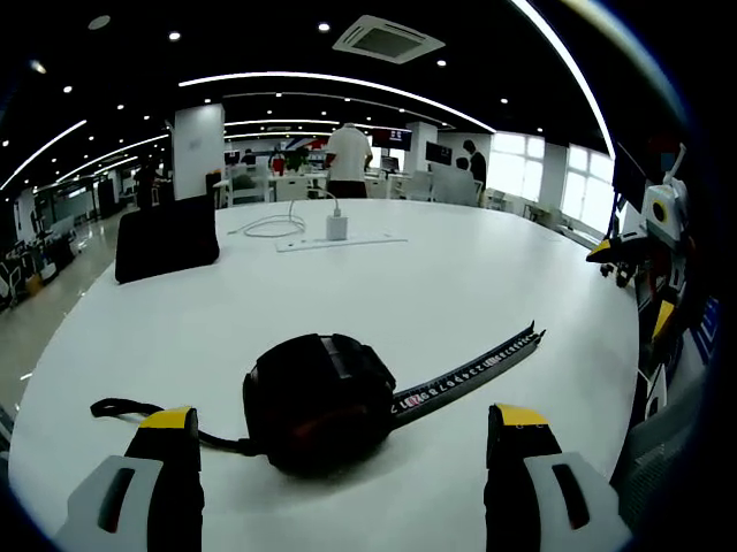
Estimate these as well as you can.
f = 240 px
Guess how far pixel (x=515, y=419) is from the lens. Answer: 7.6 cm
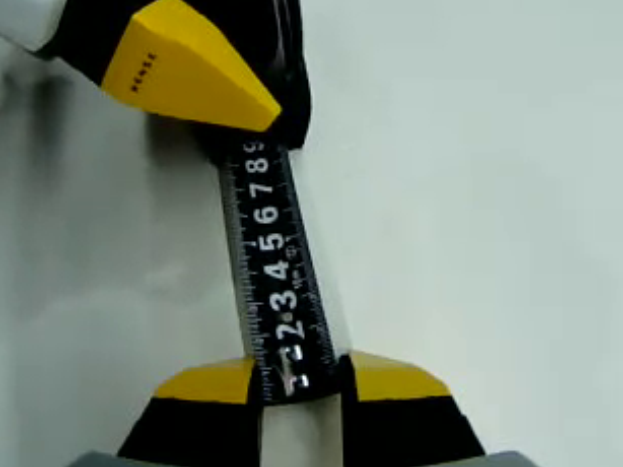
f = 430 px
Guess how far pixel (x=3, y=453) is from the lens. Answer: 11.6 cm
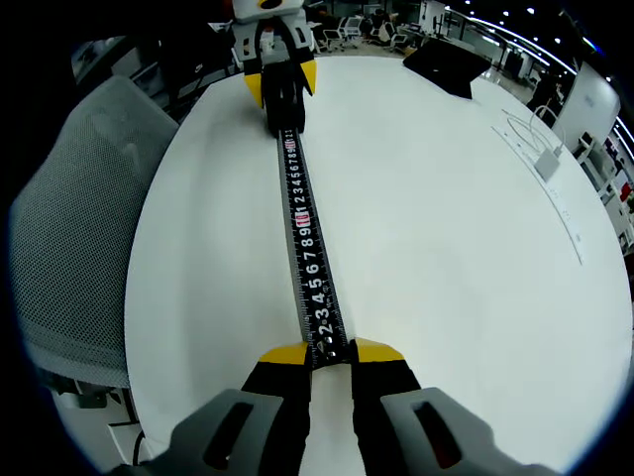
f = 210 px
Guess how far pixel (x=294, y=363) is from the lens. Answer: 7.9 cm
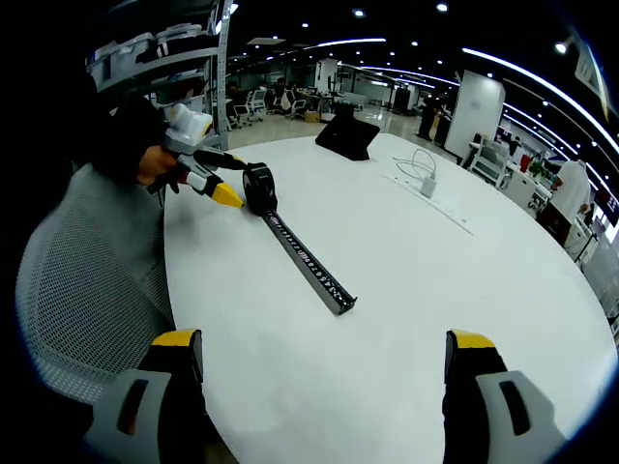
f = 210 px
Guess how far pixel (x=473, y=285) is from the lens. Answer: 28.0 cm
